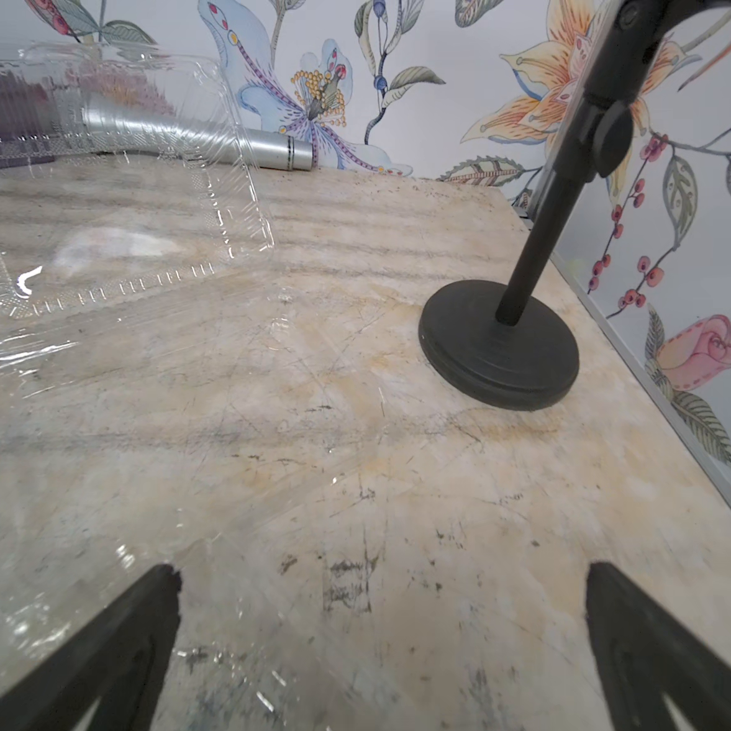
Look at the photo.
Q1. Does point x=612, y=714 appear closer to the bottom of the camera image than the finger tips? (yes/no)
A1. yes

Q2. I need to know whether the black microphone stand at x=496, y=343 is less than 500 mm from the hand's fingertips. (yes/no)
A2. yes

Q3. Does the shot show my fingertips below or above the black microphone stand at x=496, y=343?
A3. below

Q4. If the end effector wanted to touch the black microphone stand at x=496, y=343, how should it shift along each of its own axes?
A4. right 76 mm, then down 30 mm, then forward 196 mm

